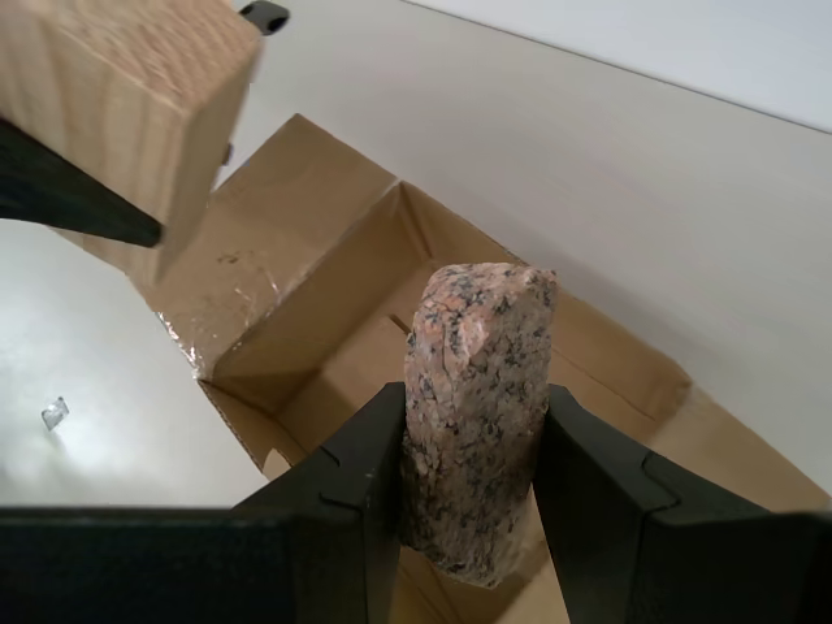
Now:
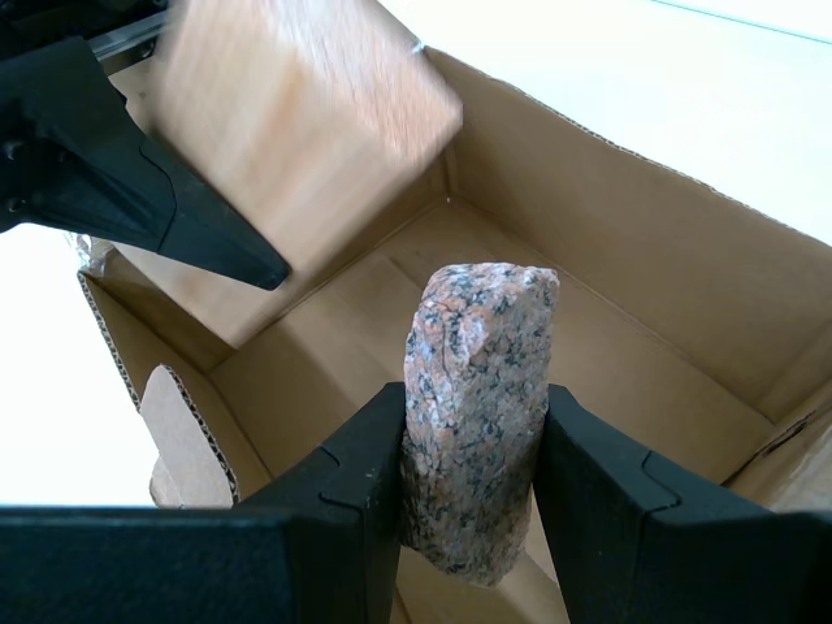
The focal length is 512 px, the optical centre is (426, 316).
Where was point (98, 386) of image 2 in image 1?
[197, 430]
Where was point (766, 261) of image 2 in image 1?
[622, 345]
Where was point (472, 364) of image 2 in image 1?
moved
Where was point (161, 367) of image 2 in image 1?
[274, 451]
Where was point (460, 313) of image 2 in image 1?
moved
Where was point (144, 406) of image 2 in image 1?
[266, 472]
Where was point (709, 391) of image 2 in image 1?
[614, 405]
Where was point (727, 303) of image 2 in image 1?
[611, 359]
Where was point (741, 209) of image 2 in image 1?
[603, 319]
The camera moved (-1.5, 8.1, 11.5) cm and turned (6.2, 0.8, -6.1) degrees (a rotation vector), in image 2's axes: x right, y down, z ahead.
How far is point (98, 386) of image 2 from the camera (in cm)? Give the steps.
Same point in image 1: (197, 430)
Lens distortion: small
Corrected for the turn = (197, 430) rotated by (-6.2, -0.8, 6.1) degrees = (168, 464)
Parallax in y = 464 - 386 = 78 px
Pixels from centre = 464 - 316 = 148 px
Depth = (focal length × move down - pixels from centre × move ahead) / parallax = (512 × 8.1 - 148 × 11.5) / 78 = (4147.2 - 1702) / 78 = 2445.2 / 78 = 31.3 cm
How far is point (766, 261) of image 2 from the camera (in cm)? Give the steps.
Same point in image 1: (622, 345)
Lens distortion: small
Corrected for the turn = (622, 345) rotated by (-6.2, -0.8, 6.1) degrees = (609, 421)
Parallax in y = 421 - 261 = 160 px
Pixels from centre = 421 - 316 = 105 px
Depth = (focal length × move down - pixels from centre × move ahead) / parallax = (512 × 8.1 - 105 × 11.5) / 160 = (4147.2 - 1207.5) / 160 = 2939.7 / 160 = 18.4 cm
